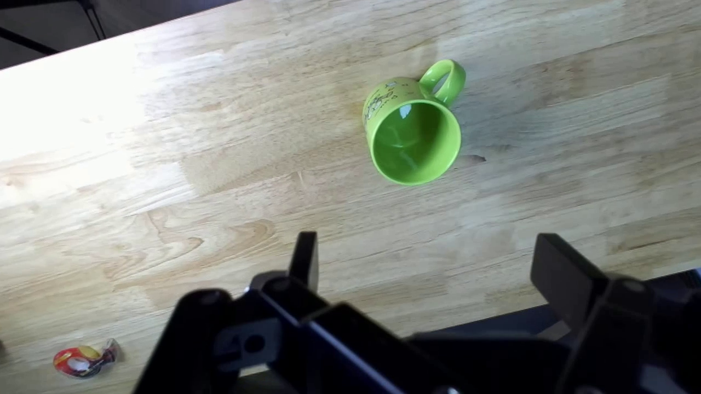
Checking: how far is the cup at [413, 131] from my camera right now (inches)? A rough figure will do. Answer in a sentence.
The z-distance from the camera to the cup at [413, 131] is 18 inches.
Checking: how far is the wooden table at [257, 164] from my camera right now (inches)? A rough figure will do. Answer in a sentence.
The z-distance from the camera to the wooden table at [257, 164] is 19 inches.
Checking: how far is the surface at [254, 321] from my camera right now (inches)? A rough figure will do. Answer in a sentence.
The z-distance from the camera to the surface at [254, 321] is 4 inches.
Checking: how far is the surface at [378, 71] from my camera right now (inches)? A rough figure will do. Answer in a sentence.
The z-distance from the camera to the surface at [378, 71] is 17 inches.
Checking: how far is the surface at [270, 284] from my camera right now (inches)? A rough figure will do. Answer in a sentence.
The z-distance from the camera to the surface at [270, 284] is 5 inches.
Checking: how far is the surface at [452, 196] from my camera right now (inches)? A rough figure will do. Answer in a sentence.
The z-distance from the camera to the surface at [452, 196] is 20 inches.
